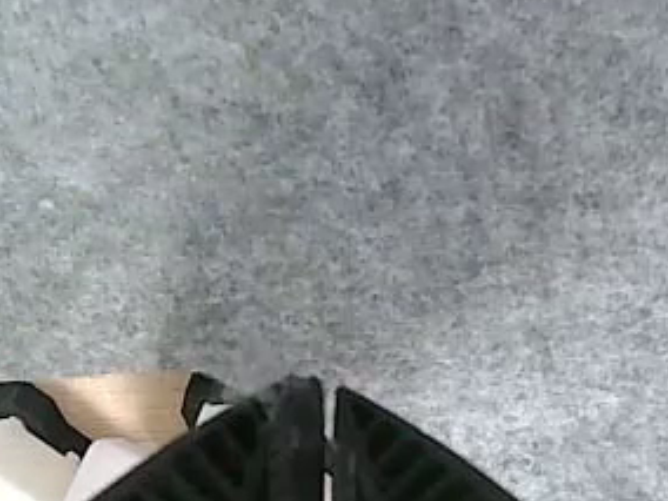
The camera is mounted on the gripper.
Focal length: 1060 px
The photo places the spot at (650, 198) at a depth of 0.177 m.
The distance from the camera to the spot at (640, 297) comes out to 0.190 m.
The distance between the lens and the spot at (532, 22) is 0.162 m.
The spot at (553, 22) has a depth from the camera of 0.161 m.
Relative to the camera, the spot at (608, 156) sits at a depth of 0.174 m.
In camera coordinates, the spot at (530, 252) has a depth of 0.189 m.
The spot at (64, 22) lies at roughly 0.179 m from the camera.
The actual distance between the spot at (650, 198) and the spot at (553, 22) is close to 0.037 m.
